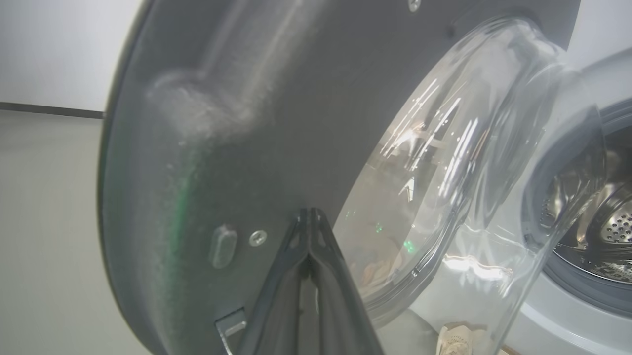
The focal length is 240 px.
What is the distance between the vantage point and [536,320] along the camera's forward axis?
0.412 metres

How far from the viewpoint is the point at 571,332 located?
380 mm

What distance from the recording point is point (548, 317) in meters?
0.401
